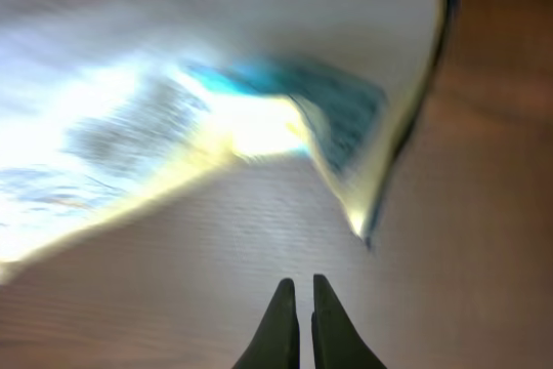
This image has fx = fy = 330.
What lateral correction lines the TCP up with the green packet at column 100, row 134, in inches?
Close to 3.8 inches left.
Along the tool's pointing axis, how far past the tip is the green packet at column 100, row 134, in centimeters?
Still 8.6 centimeters.
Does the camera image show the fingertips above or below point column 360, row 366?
In the camera image, the fingertips are above point column 360, row 366.
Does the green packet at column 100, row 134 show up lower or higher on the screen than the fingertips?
The green packet at column 100, row 134 is higher in the picture.
